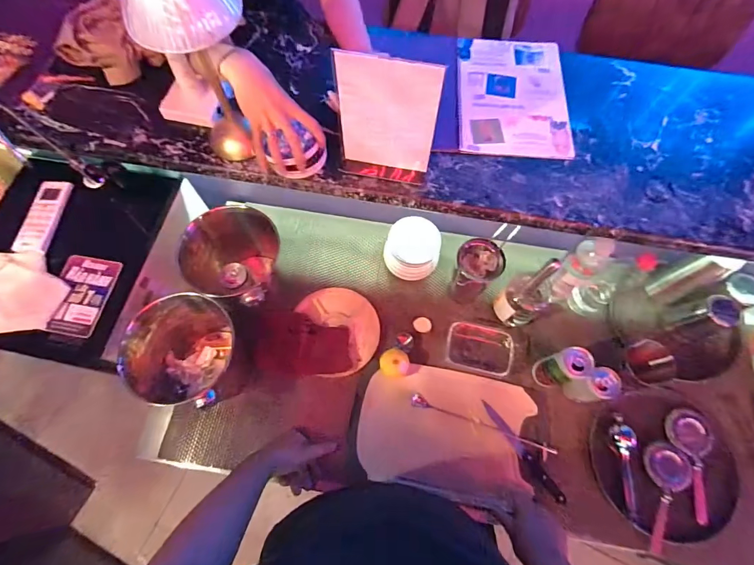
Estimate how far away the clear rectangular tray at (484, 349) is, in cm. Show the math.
Edge pixels: (446, 341), (514, 356)
Real size parallel to the image plane ≈ 14.9 cm
Apparent size = √((514 − 446)² + (356 − 341)²) = 70 px
Focal length ≈ 390 px
Depth = focal length × real size ÷ apparent size = 390 × 14.9 ÷ 70 = 83.0 cm
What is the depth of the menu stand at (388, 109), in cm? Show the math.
Edge pixels: (386, 56), (387, 180)
Real size parallel to the image plane ≈ 18.6 cm
Apparent size = √((387 − 386)² + (180 − 56)²) = 124 px
Depth = focal length × real size ÷ apparent size = 390 × 18.6 ÷ 124 = 58.5 cm
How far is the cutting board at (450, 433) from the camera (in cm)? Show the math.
Edge pixels: (358, 413), (537, 413)
Real size parallel to the image plane ≈ 35.8 cm
Apparent size = 537 − 358 = 179 px
Depth = focal length × real size ÷ apparent size = 390 × 35.8 ÷ 179 = 78.0 cm
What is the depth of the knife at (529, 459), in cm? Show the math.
Edge pixels: (483, 400), (564, 505)
Real size parallel to the image plane ≈ 26.1 cm
Apparent size = √((564 − 483)² + (505 − 400)²) = 133 px
Depth = focal length × real size ÷ apparent size = 390 × 26.1 ÷ 133 = 76.5 cm
